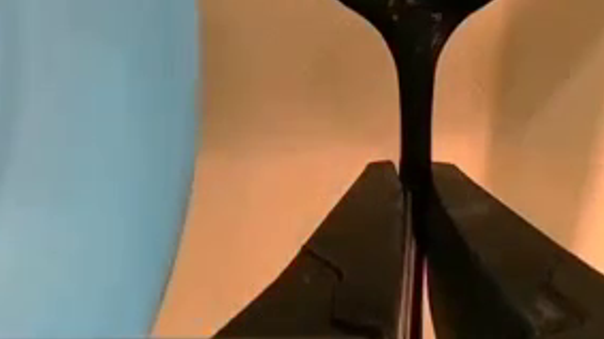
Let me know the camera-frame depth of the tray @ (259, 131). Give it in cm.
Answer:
14.9 centimetres
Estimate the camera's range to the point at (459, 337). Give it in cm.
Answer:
8.4 centimetres
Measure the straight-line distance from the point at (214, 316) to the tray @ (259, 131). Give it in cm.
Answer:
4.9 centimetres
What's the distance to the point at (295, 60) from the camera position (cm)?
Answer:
14.3 centimetres
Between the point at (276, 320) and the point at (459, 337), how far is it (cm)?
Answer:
3.0 centimetres
